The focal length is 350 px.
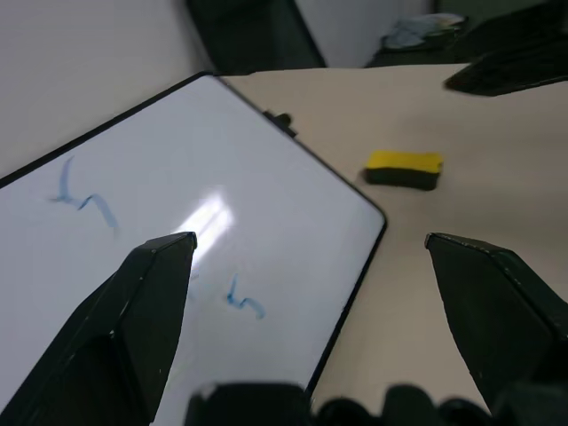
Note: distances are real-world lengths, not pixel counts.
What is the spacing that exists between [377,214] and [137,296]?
0.827 ft

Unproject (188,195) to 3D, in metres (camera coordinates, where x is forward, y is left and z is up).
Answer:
(0.226, 0.062, 0.012)

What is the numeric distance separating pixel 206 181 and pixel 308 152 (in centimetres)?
10.0

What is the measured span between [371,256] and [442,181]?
125 mm

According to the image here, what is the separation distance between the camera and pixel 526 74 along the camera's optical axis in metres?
0.217

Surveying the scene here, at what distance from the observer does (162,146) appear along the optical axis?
0.781ft

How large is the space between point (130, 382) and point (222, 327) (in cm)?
13.2

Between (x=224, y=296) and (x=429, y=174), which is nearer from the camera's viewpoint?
(x=224, y=296)

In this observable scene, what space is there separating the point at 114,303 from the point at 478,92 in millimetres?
269

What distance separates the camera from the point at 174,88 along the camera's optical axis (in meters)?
0.274

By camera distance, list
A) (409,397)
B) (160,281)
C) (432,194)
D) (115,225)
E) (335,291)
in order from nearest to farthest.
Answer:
(409,397) < (160,281) < (115,225) < (335,291) < (432,194)

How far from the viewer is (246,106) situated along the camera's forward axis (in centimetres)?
29.7

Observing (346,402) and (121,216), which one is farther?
(121,216)

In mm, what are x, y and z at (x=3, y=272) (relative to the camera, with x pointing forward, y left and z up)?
(162, 133, -27)

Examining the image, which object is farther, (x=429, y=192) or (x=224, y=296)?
(x=429, y=192)

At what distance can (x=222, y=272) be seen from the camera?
20.9cm

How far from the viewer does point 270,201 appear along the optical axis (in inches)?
9.93

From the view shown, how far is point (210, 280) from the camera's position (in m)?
0.203

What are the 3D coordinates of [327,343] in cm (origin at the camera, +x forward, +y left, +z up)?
(21.4, -2.6, -7.9)

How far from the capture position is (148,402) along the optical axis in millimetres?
69

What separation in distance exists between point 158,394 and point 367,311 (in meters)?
0.184

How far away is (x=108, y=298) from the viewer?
0.064 meters

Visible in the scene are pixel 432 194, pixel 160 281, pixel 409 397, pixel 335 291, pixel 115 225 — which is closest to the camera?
pixel 409 397
